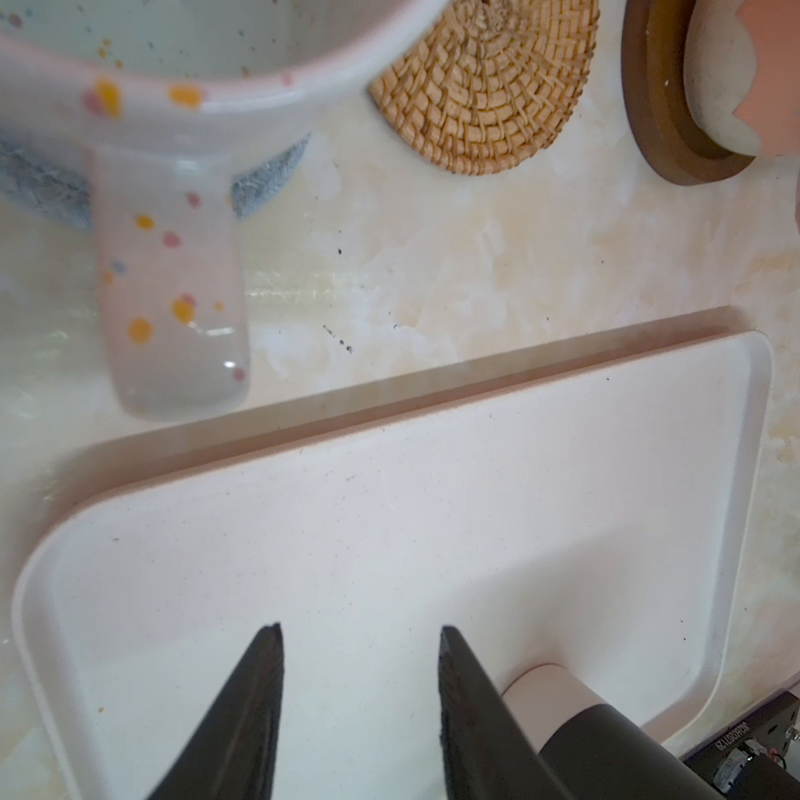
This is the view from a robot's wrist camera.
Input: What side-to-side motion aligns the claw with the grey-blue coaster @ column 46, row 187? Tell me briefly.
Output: That's 0.082 metres to the left.
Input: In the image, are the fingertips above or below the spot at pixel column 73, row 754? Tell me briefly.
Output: The fingertips appear above the spot at pixel column 73, row 754 in the image.
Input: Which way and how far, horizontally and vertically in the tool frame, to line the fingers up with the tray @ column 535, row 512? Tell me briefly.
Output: Move 0.087 metres to the right and 0.063 metres down.
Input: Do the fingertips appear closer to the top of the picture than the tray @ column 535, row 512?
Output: No.
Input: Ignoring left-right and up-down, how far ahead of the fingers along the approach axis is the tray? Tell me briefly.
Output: The tray: 0.112 metres.
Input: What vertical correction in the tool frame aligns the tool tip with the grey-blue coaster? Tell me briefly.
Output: Shift 0.080 metres up to line up.
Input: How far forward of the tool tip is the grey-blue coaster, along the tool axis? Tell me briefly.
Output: The grey-blue coaster is 0.065 metres ahead.
